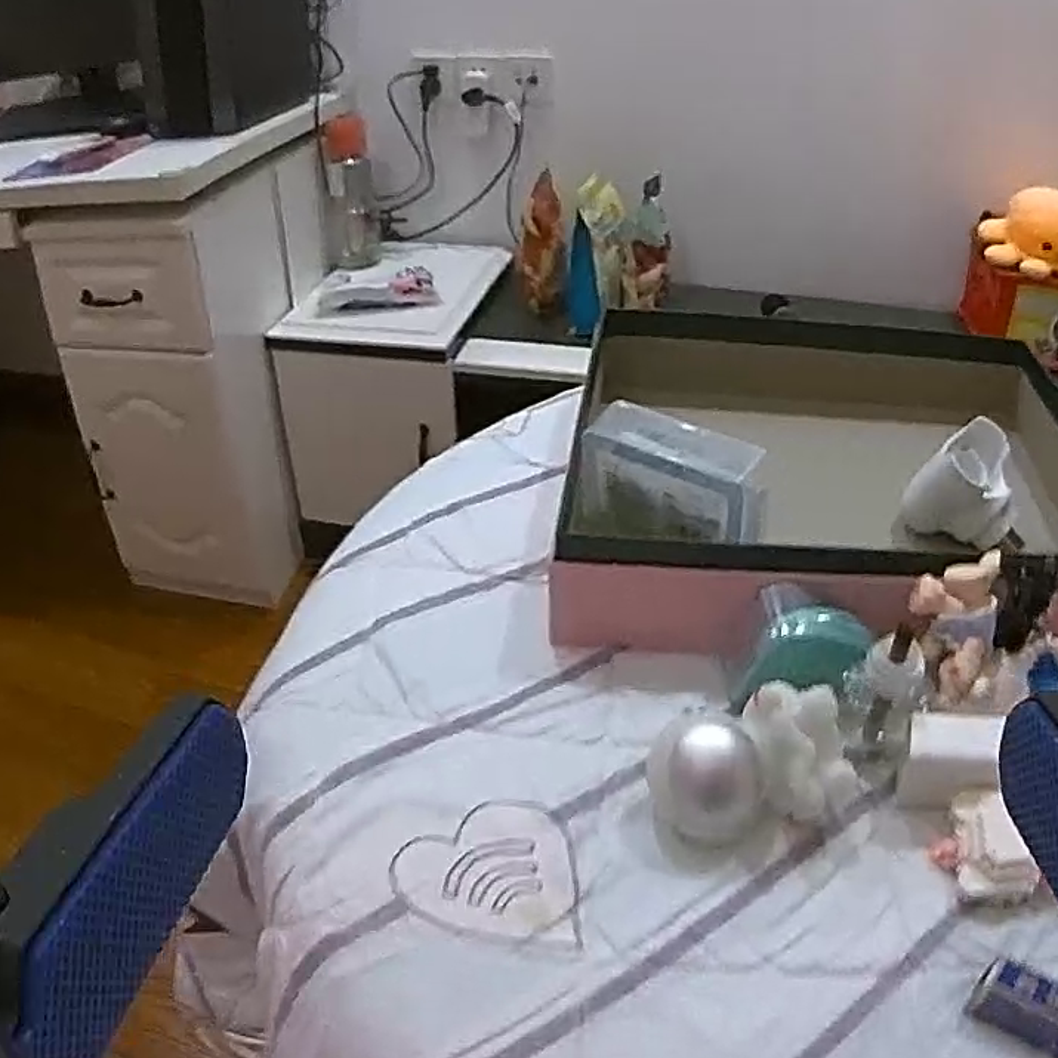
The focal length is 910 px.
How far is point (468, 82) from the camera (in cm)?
146.1
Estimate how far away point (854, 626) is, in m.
0.359
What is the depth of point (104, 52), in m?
1.327
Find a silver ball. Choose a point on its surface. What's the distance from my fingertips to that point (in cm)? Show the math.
Where the fingertips would meet: at (612, 673), depth ≈ 13.1 cm
Silver ball: at (706, 773), depth ≈ 30.1 cm
Ahead = object depth - fingertip depth = 30.1 - 13.1 = 17.0 cm
Right of the fingertips ≈ 3.2 cm
Down from the fingertips ≈ 8.2 cm
Total distance = √(ahead² + right² + down²) = √(17.0² + 3.2² + 8.2²) = 19.1 cm
